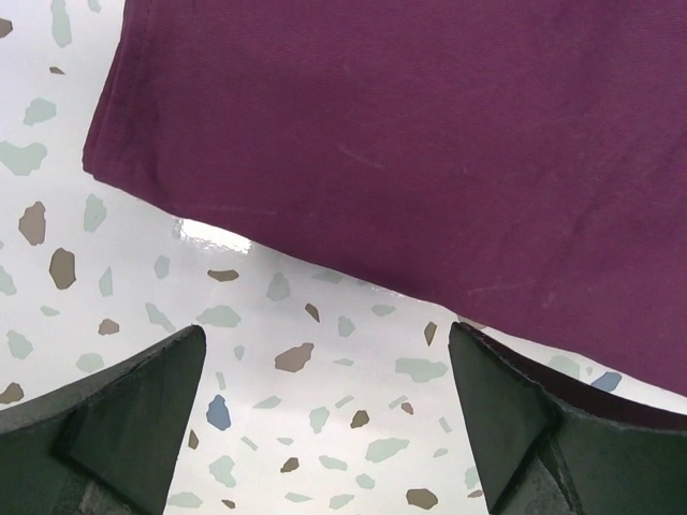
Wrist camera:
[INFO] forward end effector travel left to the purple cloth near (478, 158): 6.9 centimetres.
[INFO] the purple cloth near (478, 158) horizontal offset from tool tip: Right by 6.3 centimetres.
